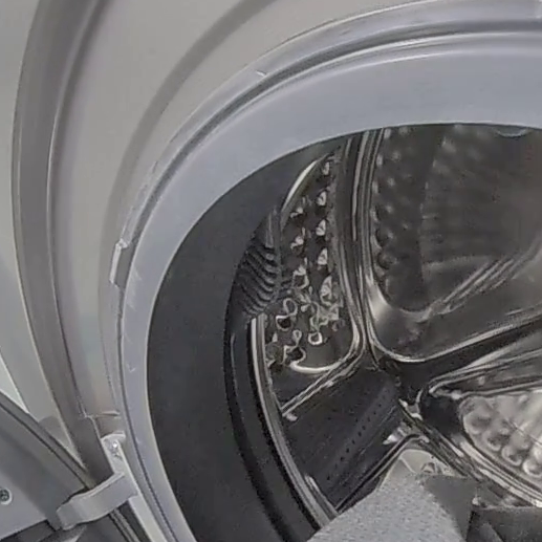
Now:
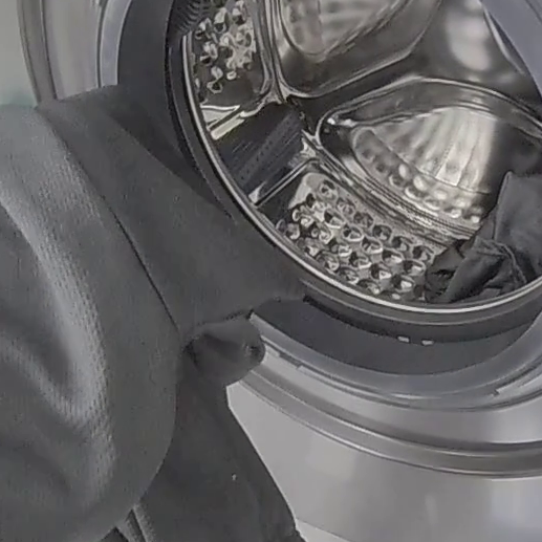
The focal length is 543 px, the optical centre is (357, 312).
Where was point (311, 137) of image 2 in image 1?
[409, 410]
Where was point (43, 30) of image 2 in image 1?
[56, 297]
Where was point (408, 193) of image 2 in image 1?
out of view
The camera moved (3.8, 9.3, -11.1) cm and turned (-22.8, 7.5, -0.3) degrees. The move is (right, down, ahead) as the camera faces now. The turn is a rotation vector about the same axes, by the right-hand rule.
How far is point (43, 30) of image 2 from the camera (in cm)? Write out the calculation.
In image 1: (56, 297)
Lens distortion: too large to triangulate
Estimated depth ≈ 31.0 cm
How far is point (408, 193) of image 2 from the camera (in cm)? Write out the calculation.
In image 1: out of view, so can't triangulate
Estimated depth ≈ 63.5 cm
